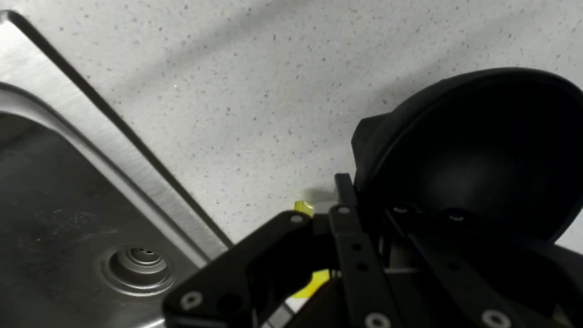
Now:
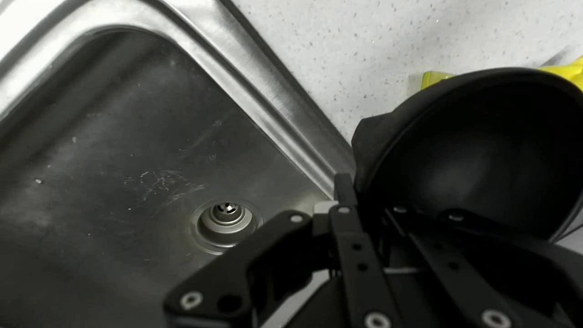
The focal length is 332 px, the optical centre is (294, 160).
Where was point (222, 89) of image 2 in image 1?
[106, 178]
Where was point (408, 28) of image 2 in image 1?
[291, 157]
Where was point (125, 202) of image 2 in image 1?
[34, 233]
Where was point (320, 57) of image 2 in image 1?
[203, 167]
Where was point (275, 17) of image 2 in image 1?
[158, 130]
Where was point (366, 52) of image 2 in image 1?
[249, 169]
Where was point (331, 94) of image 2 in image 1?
[214, 198]
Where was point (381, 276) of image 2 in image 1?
on the gripper
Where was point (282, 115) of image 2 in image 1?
[162, 209]
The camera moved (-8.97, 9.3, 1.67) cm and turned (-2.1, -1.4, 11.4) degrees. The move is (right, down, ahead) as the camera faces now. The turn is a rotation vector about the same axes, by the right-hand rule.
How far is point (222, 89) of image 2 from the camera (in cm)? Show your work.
Same point in image 1: (106, 178)
Lens distortion: small
With the camera's turn undone = (106, 178) rotated by (2.1, 1.4, -11.4) degrees = (123, 201)
Parallax in y = 201 - 89 = 112 px
Pixels from centre = 201 - 160 = 41 px
Depth = (focal length * move down - pixels from centre * move ahead) / parallax = (332 * 9.3 - 41 * 1.67) / 112 = (3087.6 - 68.47) / 112 = 3019.13 / 112 = 27.0 cm
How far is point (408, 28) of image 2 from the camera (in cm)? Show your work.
Same point in image 1: (291, 157)
Lens distortion: small
With the camera's turn undone = (291, 157) rotated by (2.1, 1.4, -11.4) degrees = (297, 145)
Parallax in y = 145 - 28 = 117 px
Pixels from centre = 145 - 160 = -15 px
Depth = (focal length * move down - pixels from centre * move ahead) / parallax = (332 * 9.3 - (-15) * 1.67) / 117 = (3087.6 - (-25.05)) / 117 = 3112.65 / 117 = 26.6 cm
